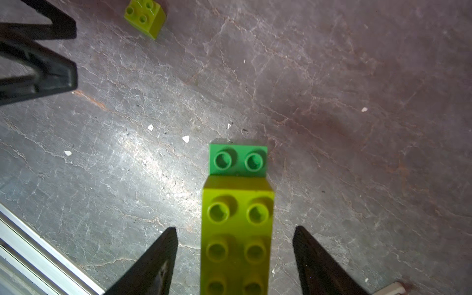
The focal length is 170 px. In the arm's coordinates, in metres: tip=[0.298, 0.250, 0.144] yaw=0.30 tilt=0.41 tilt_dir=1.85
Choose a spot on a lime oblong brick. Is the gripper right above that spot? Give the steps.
Lime oblong brick: pixel (239, 255)
Where the gripper would land: (234, 238)
Gap right in the picture ≈ 0.002 m
Gap up in the picture ≈ 0.008 m (measured in the arm's xy plane; from this camera angle, the point appears below the landing spot)
Picture right, in the arm's axes = (cos(yaw), sin(yaw)) = (cos(0.30), sin(0.30)) = (0.955, 0.296)
Picture up, in the arm's axes = (-sin(yaw), cos(yaw)) = (-0.296, 0.955)
Move = gap right × picture right + gap up × picture up = 0.002 × (0.955, 0.296) + 0.008 × (-0.296, 0.955) = (0.000, 0.008) m
New position = tip + move = (0.298, 0.250) + (0.000, 0.008) = (0.298, 0.258) m
Length of the move = √(0.000² + 0.008²) = 0.008 m
Lined up (within 0.02 m)? 0.008 < 0.02, so yes
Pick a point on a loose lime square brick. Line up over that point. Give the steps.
Loose lime square brick: pixel (145, 18)
Where the gripper would land: (234, 238)
Gap right in the picture ≈ -0.103 m
Gap up in the picture ≈ 0.179 m
Picture right, in the arm's axes = (cos(yaw), sin(yaw)) = (cos(0.30), sin(0.30)) = (0.955, 0.296)
Picture up, in the arm's axes = (-sin(yaw), cos(yaw)) = (-0.296, 0.955)
Move = gap right × picture right + gap up × picture up = -0.103 × (0.955, 0.296) + 0.179 × (-0.296, 0.955) = (-0.151, 0.140) m
New position = tip + move = (0.298, 0.250) + (-0.151, 0.140) = (0.147, 0.390) m
Length of the move = √((-0.151)² + 0.140²) = 0.206 m
Already lined up (within 0.02 m)? 0.206 ≥ 0.02, so no
